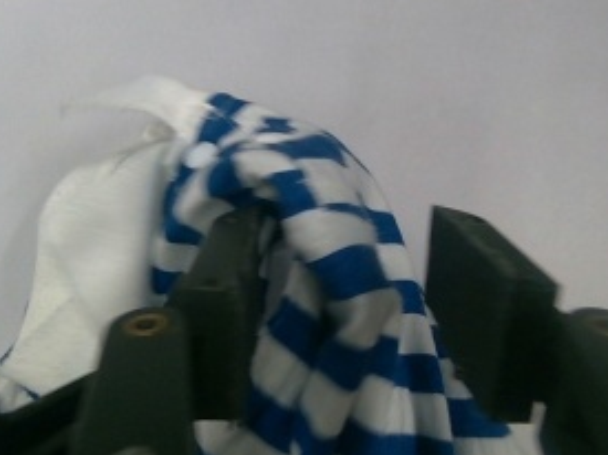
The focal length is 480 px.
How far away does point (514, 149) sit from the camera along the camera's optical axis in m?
0.217

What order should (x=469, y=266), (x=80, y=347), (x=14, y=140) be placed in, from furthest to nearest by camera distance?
(x=14, y=140), (x=80, y=347), (x=469, y=266)

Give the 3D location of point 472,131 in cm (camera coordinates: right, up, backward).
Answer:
(7.5, 4.3, -21.6)

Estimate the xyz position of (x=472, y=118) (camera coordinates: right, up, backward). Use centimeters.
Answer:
(7.6, 4.9, -21.8)

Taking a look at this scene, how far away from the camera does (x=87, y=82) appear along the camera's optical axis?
0.200 meters

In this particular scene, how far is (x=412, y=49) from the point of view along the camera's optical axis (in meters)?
0.224

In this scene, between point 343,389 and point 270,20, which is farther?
point 270,20

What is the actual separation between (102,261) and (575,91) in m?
0.222

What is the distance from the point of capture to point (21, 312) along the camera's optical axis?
6.75 inches

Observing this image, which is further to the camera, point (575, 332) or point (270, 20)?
point (270, 20)

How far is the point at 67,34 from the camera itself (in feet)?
0.673

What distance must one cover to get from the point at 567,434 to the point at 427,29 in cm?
20.1

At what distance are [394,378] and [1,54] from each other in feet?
0.668

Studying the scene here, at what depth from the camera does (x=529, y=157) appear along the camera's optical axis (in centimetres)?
21.6

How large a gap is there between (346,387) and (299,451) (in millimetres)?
17

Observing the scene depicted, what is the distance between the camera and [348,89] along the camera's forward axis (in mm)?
214

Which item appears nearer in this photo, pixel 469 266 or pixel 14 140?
pixel 469 266

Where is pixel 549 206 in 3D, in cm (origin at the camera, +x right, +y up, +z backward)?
(10.7, 0.9, -21.1)

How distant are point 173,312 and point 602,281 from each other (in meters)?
0.196

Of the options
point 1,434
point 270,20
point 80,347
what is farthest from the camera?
point 270,20

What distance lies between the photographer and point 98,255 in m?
0.159

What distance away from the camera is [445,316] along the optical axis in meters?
0.101
